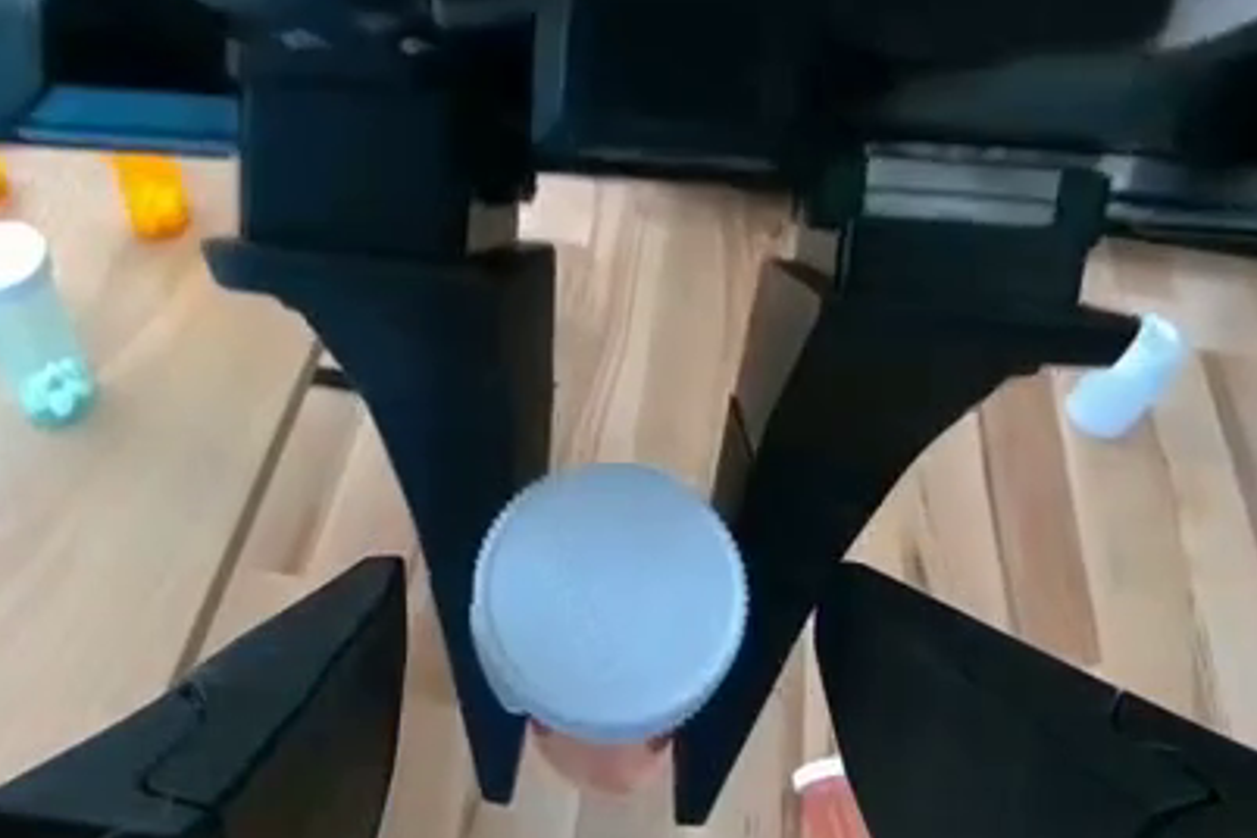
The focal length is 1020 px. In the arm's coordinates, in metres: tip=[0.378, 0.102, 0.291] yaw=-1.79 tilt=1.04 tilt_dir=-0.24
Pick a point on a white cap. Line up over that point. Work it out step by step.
White cap: pixel (611, 576)
Going straight down, the gripper lands at: (631, 609)
Error right in the image ~ -0.004 m
Error up in the image ~ -0.006 m (measured parallel to the ground, though from here the point appears above the landing spot)
Image right, in the arm's axes = (cos(yaw), sin(yaw)) = (cos(-1.79), sin(-1.79)) = (-0.217, -0.976)
Image up, in the arm's axes = (-sin(yaw), cos(yaw)) = (0.976, -0.217)
Move = error right * image right + error up * image up = -0.004 * (-0.217, -0.976) + (-0.006) * (0.976, -0.217) = (-0.005, 0.005) m
New position = tip + move = (0.378, 0.102) + (-0.005, 0.005) = (0.373, 0.107) m
Length of the move = sqrt((-0.005)**2 + 0.005**2) = 0.007 m
Lined up already (within 0.02 m)? 0.007 < 0.02, so yes
